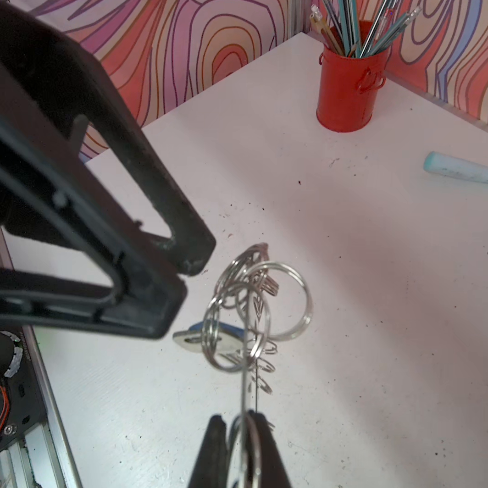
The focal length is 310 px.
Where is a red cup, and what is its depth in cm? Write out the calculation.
Position in the image: (353, 78)
Edge pixels: (349, 131), (354, 58)
Apparent size = sqrt((354 - 349)**2 + (131 - 58)**2) = 73 px
True size ~ 10.7 cm
Distance from the camera = focal length * true size / apparent size = 310 * 10.7 / 73 = 45.4 cm
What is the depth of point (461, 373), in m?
0.327
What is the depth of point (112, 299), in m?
0.069
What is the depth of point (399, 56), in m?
0.566
